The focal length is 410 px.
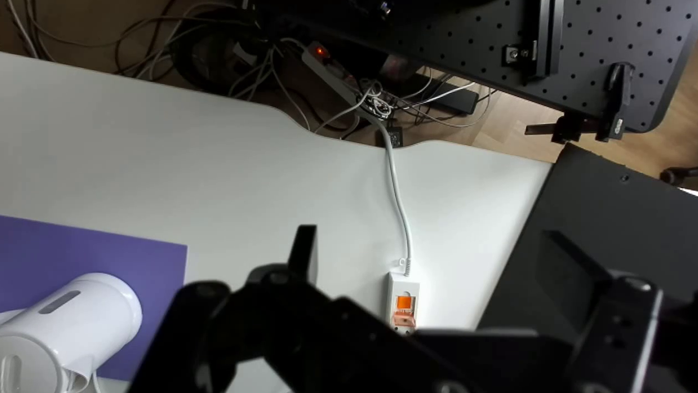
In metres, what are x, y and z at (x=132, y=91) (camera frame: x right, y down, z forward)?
(-0.331, -0.160, 0.625)

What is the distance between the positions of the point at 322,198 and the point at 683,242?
1.959ft

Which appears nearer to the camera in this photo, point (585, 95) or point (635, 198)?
point (585, 95)

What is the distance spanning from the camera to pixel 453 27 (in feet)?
1.768

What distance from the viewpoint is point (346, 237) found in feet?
2.189

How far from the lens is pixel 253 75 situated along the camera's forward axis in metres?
1.428

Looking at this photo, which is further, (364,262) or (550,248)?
(364,262)

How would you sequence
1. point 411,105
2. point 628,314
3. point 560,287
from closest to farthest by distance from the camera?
point 628,314 → point 560,287 → point 411,105

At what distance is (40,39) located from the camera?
53.86 inches

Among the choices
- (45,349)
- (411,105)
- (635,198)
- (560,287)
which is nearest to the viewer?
(560,287)

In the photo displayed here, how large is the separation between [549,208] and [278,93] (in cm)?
103.4

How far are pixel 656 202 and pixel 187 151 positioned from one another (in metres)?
0.755

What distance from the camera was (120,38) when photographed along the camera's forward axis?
1.380 m

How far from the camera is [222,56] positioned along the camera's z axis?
4.650 ft

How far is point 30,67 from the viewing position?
0.618 meters

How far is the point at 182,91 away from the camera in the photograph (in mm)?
626

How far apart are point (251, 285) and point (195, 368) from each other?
0.038 m

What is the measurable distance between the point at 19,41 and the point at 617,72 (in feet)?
5.616

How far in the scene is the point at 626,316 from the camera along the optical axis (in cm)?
9.3

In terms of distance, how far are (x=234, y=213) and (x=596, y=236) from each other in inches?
23.35

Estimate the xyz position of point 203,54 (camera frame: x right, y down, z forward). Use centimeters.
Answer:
(-50.3, -49.1, 141.3)

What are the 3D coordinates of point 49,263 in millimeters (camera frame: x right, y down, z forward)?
(-488, 110, 666)

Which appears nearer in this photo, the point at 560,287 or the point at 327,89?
the point at 560,287
